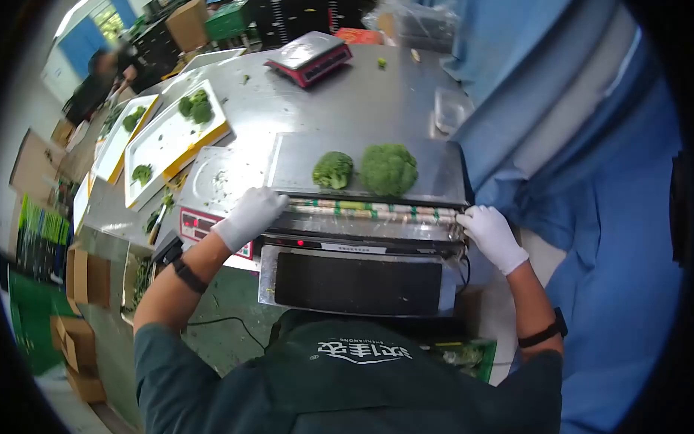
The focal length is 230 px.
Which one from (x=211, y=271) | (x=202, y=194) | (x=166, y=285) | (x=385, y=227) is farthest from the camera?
(x=202, y=194)

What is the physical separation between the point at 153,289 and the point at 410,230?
49.6 centimetres

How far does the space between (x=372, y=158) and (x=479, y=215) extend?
0.25 meters

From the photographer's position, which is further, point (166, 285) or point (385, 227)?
point (385, 227)

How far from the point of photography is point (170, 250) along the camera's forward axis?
30.4 centimetres

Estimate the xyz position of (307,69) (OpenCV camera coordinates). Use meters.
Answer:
(-0.154, -0.591, 0.771)

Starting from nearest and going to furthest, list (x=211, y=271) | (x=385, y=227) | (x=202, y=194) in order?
1. (x=211, y=271)
2. (x=385, y=227)
3. (x=202, y=194)

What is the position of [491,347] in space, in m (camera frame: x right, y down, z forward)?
(0.555, 0.504, 0.644)

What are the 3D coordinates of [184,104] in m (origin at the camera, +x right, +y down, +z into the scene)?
(-0.747, -0.516, 0.765)

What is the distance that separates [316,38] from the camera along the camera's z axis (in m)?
0.78

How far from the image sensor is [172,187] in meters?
0.72

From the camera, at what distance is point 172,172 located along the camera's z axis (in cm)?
71.1

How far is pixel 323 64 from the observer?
2.609ft

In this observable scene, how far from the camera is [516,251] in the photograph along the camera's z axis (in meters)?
0.35

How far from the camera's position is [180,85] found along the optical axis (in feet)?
3.21

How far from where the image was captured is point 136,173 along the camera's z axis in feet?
2.13

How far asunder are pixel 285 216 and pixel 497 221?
45.8 cm

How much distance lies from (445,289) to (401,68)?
1.05m

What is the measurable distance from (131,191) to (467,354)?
1.55 meters

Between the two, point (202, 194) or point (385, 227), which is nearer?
point (385, 227)

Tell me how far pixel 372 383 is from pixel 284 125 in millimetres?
825

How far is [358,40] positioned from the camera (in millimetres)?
1153
